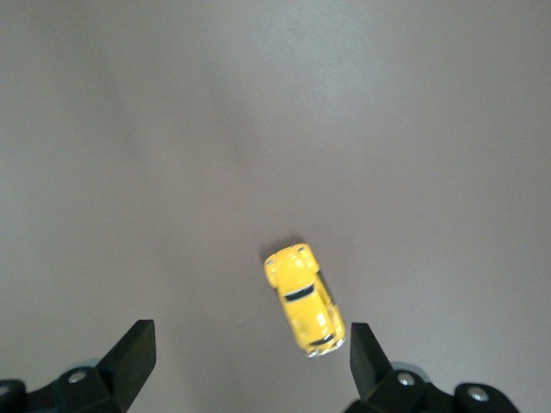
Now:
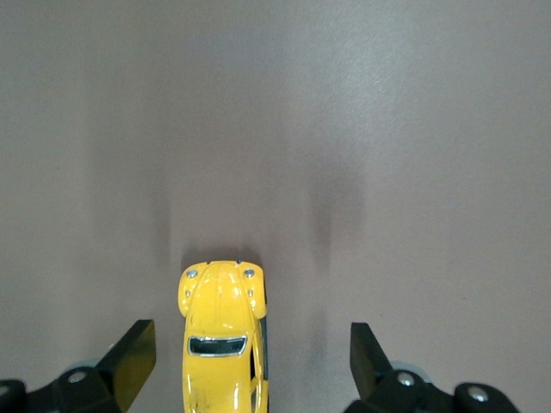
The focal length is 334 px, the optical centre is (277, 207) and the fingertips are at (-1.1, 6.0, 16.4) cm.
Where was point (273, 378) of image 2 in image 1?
[339, 301]
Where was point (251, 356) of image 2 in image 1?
[320, 293]
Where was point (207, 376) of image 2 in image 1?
[300, 310]
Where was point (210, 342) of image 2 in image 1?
[295, 294]
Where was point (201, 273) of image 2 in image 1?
[275, 260]
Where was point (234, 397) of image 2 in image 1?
[319, 316]
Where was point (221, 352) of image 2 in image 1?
[303, 296]
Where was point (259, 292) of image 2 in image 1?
[311, 258]
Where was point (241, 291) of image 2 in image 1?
[300, 261]
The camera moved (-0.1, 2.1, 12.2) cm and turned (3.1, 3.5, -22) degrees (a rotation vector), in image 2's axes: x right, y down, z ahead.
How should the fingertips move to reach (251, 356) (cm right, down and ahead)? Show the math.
Same point in image 1: (320, 293)
Lens distortion: small
With the camera's turn undone = (320, 293) rotated by (-3.1, -3.5, 22) degrees = (261, 318)
Disparity in y = 318 - 356 = -38 px
Pixels from centre = 318 - 207 = 111 px
Depth = (focal length * move down - pixels from centre * move ahead) / disparity = (334 * 2.1 - 111 * 12.2) / (-38) = (701.4 - 1354.2) / (-38) = -652.8 / (-38) = 17.2 cm
Right of the camera = (x - centre x) * depth / focal length = (251 - 277) * 17.2 / 334 = -1.3 cm
Down from the camera = (y - centre y) * depth / focal length = (356 - 207) * 17.2 / 334 = 7.7 cm
Offset = (right, down, depth) - fingertips = (-1.3, 7.7, 17.2) - (-1.1, 6.0, 16.4) = (-0.2, 1.7, 0.8) cm
Is that point where the fingertips would close? maybe
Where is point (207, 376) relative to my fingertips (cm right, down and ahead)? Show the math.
Same point in image 1: (300, 310)
Lens distortion: small
With the camera's turn undone = (300, 310) rotated by (-3.1, -3.5, 22) degrees = (236, 327)
Disparity in y = 327 - 376 = -49 px
Pixels from centre = 327 - 207 = 120 px
Depth = (focal length * move down - pixels from centre * move ahead) / disparity = (334 * 2.1 - 120 * 12.2) / (-49) = (701.4 - 1464) / (-49) = -762.6 / (-49) = 15.6 cm
Right of the camera = (x - centre x) * depth / focal length = (207 - 277) * 15.6 / 334 = -3.3 cm
Down from the camera = (y - centre y) * depth / focal length = (376 - 207) * 15.6 / 334 = 7.9 cm
Offset = (right, down, depth) - fingertips = (-3.3, 7.9, 15.6) - (-1.1, 6.0, 16.4) = (-2.2, 1.9, -0.8) cm
Is that point where the fingertips would close? maybe
